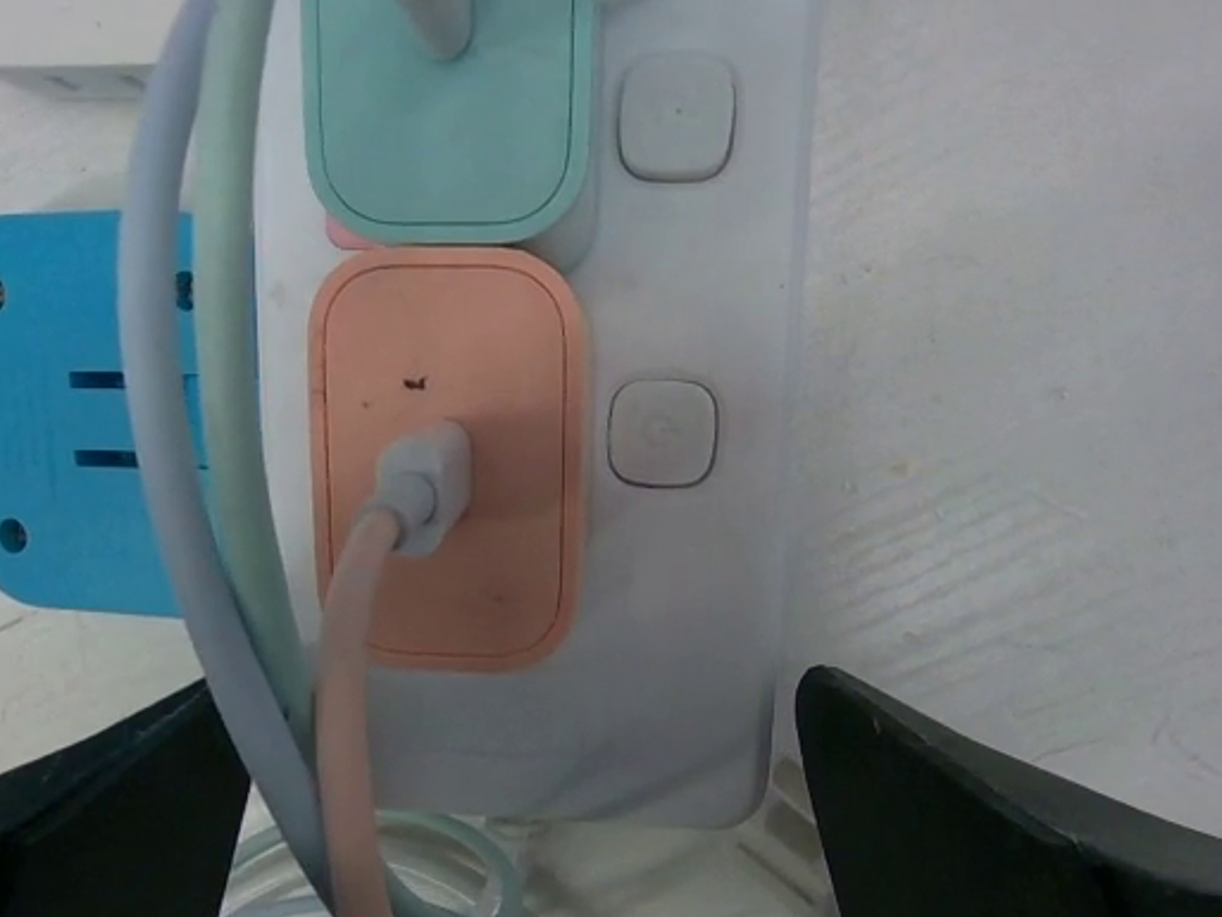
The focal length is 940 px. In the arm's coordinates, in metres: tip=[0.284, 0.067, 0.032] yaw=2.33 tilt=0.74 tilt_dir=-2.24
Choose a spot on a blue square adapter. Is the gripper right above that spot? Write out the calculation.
Blue square adapter: pixel (53, 506)
Where the gripper would land: (527, 692)
Error right in the picture ≈ -0.079 m
Error up in the picture ≈ 0.028 m
Picture right, in the arm's axes = (cos(yaw), sin(yaw)) = (cos(2.33), sin(2.33)) = (-0.688, 0.725)
Picture up, in the arm's axes = (-sin(yaw), cos(yaw)) = (-0.725, -0.688)
Move = error right · picture right + error up · picture up = -0.079 · (-0.688, 0.725) + 0.028 · (-0.725, -0.688) = (0.034, -0.077) m
Goal = tip + move = (0.284, 0.067) + (0.034, -0.077) = (0.318, -0.010) m
Distance to move = √(0.034² + (-0.077)²) = 0.084 m
Lined up (within 0.02 m)? 0.084 ≥ 0.02, so no
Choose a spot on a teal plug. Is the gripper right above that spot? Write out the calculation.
Teal plug: pixel (439, 141)
Where the gripper would land: (527, 692)
Error right in the picture ≈ -0.005 m
Error up in the picture ≈ 0.074 m
Picture right, in the arm's axes = (cos(yaw), sin(yaw)) = (cos(2.33), sin(2.33)) = (-0.688, 0.725)
Picture up, in the arm's axes = (-sin(yaw), cos(yaw)) = (-0.725, -0.688)
Move = error right · picture right + error up · picture up = -0.005 · (-0.688, 0.725) + 0.074 · (-0.725, -0.688) = (-0.050, -0.055) m
Goal = tip + move = (0.284, 0.067) + (-0.050, -0.055) = (0.234, 0.012) m
Distance to move = √((-0.050)² + (-0.055)²) = 0.074 m
Lined up (within 0.02 m)? 0.074 ≥ 0.02, so no
